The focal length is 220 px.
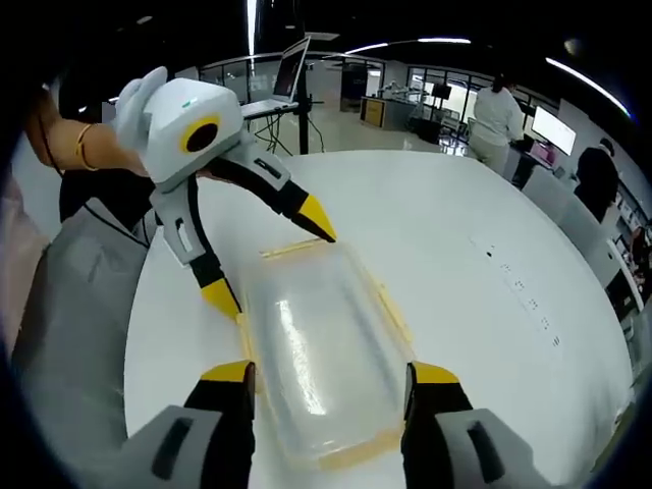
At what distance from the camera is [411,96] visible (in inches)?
133.63

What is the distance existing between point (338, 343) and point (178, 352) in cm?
18.0

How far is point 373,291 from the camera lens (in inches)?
9.88

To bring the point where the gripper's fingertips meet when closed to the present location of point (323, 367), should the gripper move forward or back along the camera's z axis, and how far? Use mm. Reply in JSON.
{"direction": "forward", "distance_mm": 52}

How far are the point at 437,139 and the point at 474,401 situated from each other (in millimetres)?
4383

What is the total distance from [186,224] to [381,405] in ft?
0.719

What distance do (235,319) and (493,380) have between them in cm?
28.7

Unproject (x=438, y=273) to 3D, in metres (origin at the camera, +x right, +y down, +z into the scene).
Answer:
(0.157, 0.016, 0.276)

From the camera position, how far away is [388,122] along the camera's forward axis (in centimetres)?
358.4

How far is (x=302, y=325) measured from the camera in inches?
8.64

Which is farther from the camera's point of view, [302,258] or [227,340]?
[302,258]

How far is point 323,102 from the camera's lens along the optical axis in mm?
4348

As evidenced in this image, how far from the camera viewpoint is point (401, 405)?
0.493ft

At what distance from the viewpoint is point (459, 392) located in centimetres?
6.4

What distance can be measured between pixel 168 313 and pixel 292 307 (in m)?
0.167

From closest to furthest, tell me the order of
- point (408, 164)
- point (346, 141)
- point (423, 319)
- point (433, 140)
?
point (423, 319), point (408, 164), point (346, 141), point (433, 140)

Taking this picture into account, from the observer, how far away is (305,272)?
0.888 ft

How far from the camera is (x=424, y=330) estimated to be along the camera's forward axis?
0.713ft

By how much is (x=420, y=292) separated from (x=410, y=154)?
1.951 ft

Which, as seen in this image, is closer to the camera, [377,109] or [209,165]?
[209,165]

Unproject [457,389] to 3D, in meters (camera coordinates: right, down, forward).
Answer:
(0.055, 0.054, 0.066)

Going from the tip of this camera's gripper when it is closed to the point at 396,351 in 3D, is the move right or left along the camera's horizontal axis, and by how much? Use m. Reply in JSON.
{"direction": "right", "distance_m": 0.059}

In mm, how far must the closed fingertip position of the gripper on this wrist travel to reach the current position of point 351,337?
87

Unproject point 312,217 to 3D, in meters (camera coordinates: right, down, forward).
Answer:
(-0.013, -0.039, 0.186)

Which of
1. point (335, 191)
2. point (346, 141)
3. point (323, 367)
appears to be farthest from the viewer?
point (346, 141)

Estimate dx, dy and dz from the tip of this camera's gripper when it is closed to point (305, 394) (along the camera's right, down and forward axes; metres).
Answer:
(-0.031, 0.060, 0.033)

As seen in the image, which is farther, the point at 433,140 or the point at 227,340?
the point at 433,140
